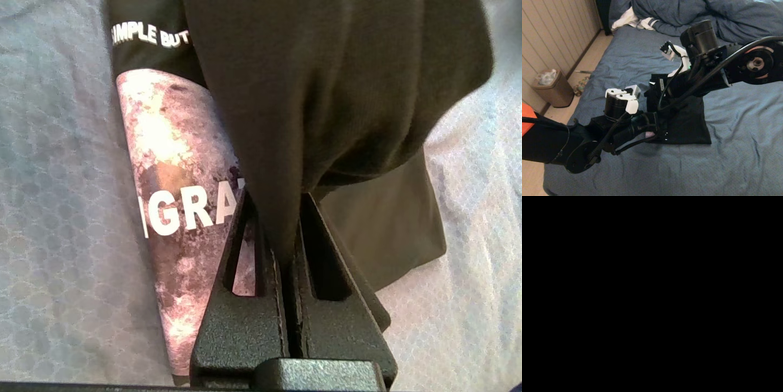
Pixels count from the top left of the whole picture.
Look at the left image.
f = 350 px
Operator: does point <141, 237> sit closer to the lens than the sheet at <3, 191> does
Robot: no
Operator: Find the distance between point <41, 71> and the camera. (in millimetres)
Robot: The depth is 147mm.
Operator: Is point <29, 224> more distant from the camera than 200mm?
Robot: no
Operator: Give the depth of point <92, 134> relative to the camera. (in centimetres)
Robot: Looks like 15.5cm.
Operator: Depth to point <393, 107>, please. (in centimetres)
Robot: 11.7cm.
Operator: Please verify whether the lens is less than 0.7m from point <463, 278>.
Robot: yes
